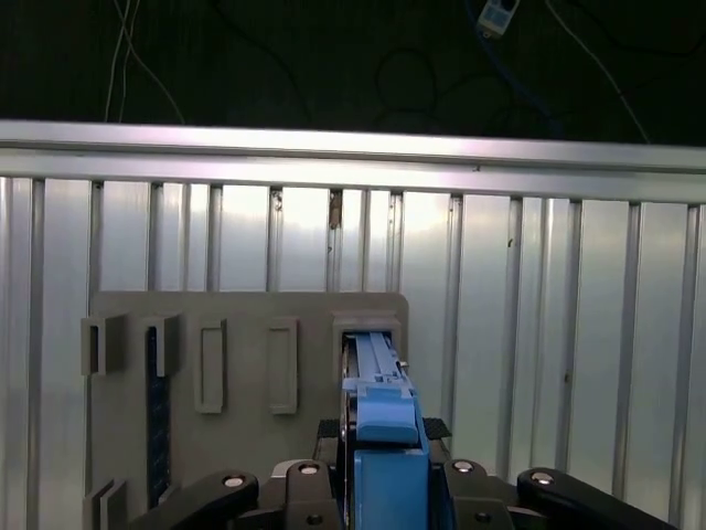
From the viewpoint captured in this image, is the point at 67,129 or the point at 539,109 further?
the point at 539,109

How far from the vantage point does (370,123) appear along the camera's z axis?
1.099m

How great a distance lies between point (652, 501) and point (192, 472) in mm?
309

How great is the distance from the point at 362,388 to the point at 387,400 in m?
0.012

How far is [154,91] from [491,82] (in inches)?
33.63

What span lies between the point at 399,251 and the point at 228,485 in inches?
8.16

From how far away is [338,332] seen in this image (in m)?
0.249

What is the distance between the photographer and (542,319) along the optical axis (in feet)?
0.959

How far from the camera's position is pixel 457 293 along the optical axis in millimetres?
293

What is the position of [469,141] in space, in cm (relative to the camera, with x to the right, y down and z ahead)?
(7.8, -8.4, 28.8)

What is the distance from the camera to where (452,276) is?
0.293 m

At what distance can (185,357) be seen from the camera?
0.282 m

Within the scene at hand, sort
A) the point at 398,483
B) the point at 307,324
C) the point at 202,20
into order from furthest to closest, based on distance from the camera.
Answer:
the point at 202,20 > the point at 307,324 > the point at 398,483

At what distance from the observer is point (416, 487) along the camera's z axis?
12.2 cm

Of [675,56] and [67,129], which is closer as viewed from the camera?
[67,129]

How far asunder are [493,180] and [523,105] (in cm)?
95.0

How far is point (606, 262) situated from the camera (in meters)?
0.290

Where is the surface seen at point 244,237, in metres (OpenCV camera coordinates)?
(-0.070, -0.021, 0.291)

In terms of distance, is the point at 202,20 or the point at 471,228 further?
the point at 202,20

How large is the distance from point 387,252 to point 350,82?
928mm

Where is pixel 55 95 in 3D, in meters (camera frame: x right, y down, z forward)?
(-0.755, -0.447, 1.110)

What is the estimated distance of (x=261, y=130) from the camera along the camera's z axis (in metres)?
0.288

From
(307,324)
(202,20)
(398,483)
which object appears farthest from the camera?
(202,20)
